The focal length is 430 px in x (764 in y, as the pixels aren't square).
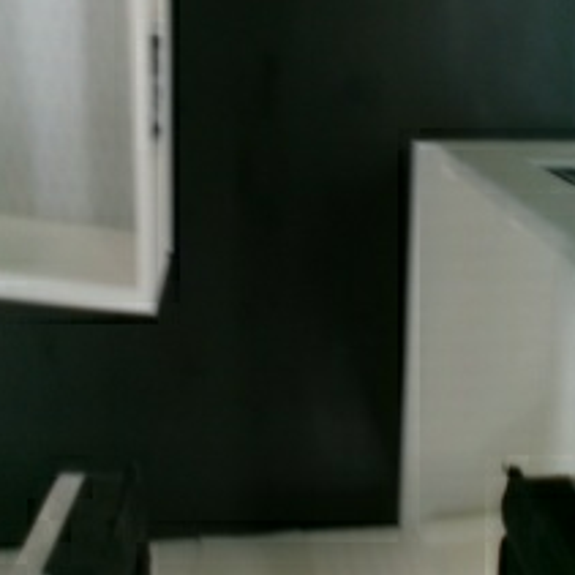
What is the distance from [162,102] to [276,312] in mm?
72

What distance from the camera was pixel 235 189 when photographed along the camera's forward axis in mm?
188

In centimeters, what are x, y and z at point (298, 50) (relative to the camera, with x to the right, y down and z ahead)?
(0.5, -5.6, 18.1)

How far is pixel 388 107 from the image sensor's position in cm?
19.0

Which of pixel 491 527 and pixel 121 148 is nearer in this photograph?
pixel 121 148

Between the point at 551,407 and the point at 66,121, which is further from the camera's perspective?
the point at 551,407

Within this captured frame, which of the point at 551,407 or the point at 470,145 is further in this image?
the point at 551,407

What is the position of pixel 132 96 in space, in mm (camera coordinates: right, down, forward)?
(-64, -44, 177)

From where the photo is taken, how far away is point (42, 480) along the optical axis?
0.204 metres

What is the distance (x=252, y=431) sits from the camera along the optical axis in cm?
21.0

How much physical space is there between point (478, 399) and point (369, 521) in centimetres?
6.7

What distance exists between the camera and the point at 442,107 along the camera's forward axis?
0.631 ft

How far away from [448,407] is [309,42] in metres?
0.125

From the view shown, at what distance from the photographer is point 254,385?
206 millimetres

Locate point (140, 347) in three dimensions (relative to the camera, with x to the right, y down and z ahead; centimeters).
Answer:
(-6.7, 1.5, 19.7)

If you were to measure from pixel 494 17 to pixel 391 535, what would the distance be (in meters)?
0.151

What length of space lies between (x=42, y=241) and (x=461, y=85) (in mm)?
181

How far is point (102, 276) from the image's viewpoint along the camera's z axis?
15.8cm

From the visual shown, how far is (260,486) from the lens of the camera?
21.6 centimetres

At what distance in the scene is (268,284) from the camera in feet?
0.649

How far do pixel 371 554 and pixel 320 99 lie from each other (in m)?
0.132
